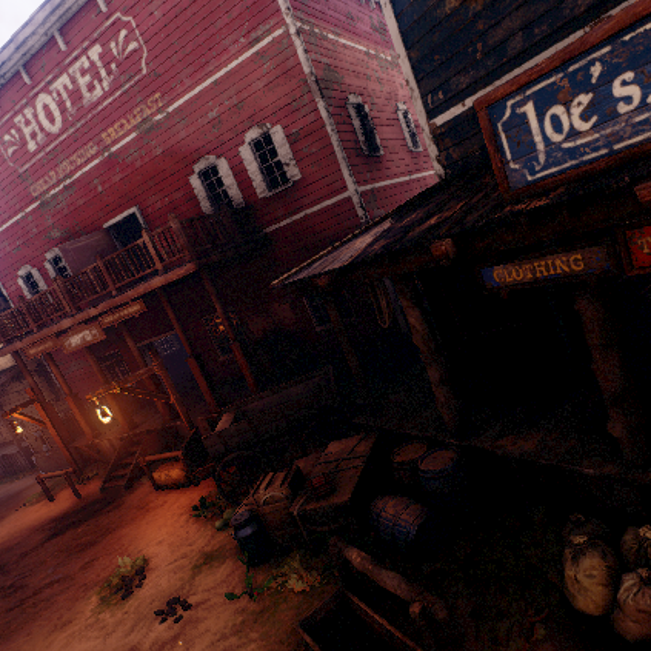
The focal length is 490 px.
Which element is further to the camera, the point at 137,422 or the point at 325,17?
the point at 137,422

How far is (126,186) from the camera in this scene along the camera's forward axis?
16228 mm

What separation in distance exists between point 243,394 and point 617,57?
1254cm

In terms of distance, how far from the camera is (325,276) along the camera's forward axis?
6.81 metres

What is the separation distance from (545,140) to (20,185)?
19403 mm

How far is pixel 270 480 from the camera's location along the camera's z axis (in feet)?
24.9

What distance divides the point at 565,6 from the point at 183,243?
8.84m

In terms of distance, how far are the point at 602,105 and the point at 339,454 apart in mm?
6164

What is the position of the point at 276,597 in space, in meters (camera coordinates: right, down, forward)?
(-0.65, 3.72, 6.48)

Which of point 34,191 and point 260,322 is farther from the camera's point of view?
point 34,191

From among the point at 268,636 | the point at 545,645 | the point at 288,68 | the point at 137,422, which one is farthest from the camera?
the point at 137,422

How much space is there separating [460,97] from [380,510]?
5605 mm

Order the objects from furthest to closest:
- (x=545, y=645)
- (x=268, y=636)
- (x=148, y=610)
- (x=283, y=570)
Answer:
(x=148, y=610) → (x=283, y=570) → (x=268, y=636) → (x=545, y=645)

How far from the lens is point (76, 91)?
1592 cm

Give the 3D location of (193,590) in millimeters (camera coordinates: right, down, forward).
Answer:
(-2038, 4142, 7530)

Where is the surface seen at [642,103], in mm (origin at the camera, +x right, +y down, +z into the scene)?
(2082, -1437, 3200)

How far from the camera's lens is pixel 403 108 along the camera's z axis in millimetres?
17549

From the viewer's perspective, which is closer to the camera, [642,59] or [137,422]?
[642,59]

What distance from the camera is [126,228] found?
1925cm

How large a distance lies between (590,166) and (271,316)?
1228cm

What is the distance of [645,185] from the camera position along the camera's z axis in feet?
9.89

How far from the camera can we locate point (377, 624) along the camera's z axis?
15.5ft

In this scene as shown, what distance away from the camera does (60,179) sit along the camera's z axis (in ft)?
57.2
